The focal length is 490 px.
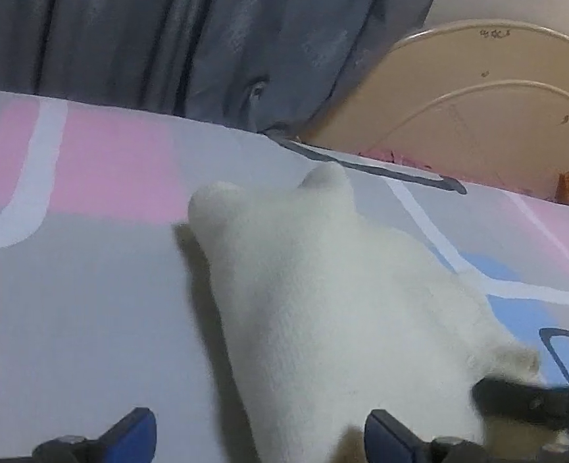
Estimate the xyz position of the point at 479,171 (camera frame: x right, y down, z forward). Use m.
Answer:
(0.691, -0.228, 1.645)

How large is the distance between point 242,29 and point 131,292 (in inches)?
41.51

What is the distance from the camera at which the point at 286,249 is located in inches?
8.23

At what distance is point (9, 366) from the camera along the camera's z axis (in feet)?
0.577

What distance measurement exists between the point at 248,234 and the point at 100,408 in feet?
0.330

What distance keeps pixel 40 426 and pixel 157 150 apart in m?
0.267

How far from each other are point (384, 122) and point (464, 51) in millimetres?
351

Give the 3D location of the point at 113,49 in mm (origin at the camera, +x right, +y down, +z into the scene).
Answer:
(-424, -475, 1140)

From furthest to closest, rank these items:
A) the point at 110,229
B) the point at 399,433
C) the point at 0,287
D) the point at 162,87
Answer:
1. the point at 162,87
2. the point at 110,229
3. the point at 0,287
4. the point at 399,433

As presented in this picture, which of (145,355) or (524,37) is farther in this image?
(524,37)

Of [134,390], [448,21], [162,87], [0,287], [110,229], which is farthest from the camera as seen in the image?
[448,21]

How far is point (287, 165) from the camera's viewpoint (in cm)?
44.2

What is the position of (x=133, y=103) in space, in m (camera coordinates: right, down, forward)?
(-0.395, -0.351, 1.242)

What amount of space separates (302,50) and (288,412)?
1.175m

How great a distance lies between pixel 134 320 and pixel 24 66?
110.9cm

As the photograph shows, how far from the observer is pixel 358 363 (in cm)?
17.6

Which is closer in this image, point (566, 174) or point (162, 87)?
point (162, 87)

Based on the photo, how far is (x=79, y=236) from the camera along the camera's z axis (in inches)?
10.46

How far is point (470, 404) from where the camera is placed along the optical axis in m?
0.197

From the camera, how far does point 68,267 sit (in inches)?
9.44

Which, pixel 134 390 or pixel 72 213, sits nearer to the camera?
pixel 134 390

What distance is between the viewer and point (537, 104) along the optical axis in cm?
153.4

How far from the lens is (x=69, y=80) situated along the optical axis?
1.127 m
